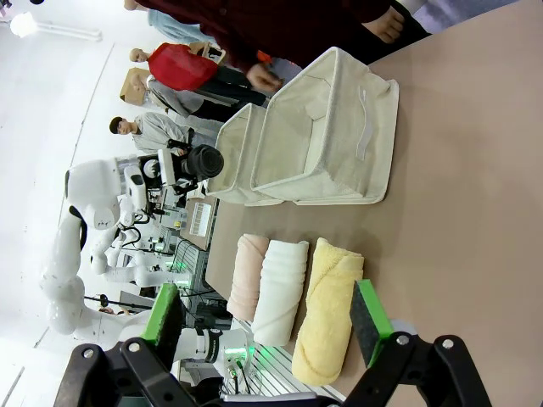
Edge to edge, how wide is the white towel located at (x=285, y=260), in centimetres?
about 7.7cm
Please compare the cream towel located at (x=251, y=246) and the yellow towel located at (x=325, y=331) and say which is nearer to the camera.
the yellow towel
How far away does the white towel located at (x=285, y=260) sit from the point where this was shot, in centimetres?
about 57.3cm
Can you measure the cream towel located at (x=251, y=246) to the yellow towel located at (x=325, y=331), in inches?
about 13.5in
